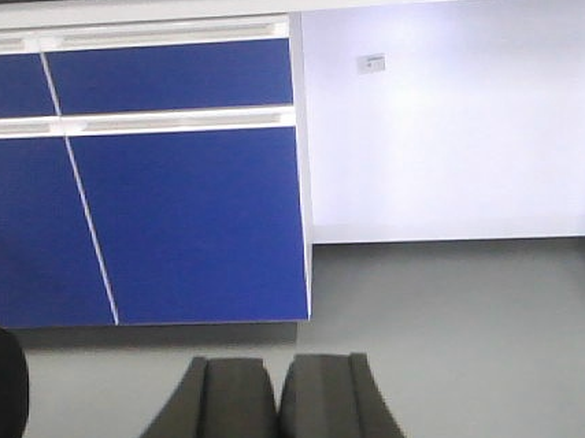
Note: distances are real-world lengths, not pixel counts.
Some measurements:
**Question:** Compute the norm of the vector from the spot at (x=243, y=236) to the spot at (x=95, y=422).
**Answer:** 1.5 ft.

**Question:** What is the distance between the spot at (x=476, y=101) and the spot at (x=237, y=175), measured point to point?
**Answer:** 1.9 ft.

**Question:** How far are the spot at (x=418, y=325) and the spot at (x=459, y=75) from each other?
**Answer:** 1.7 ft.

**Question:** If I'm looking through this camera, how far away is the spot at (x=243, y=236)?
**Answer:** 4.0 ft.

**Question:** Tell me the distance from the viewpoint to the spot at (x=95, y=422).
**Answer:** 4.1 ft.

